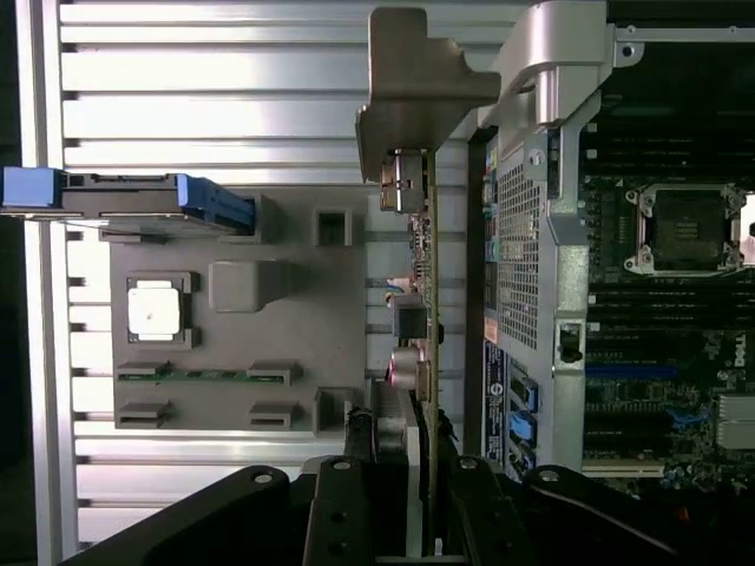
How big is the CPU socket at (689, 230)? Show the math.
True span ≈ 8.3 cm
Edge pixels: (637, 230), (739, 230)
Apparent span = 739 - 637 = 102 px
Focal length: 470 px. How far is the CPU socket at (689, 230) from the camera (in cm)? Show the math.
Depth = focal length * true span / apparent span = 470 * 8.3 / 102 = 38.2 cm
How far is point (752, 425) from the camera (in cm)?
37.9
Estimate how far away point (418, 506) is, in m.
0.114
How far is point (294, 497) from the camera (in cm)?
10.3
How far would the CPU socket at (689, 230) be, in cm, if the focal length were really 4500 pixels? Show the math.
Depth = focal length * true span / apparent span = 4500 * 8.3 / 102 = 366.2 cm
